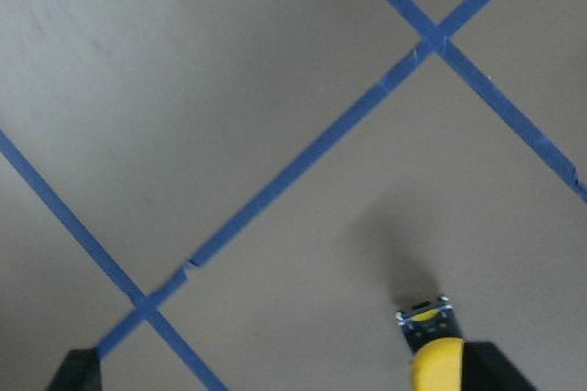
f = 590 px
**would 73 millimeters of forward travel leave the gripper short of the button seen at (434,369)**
yes

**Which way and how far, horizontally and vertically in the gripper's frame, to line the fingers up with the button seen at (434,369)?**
3.5 inches to the right and 2.8 inches down

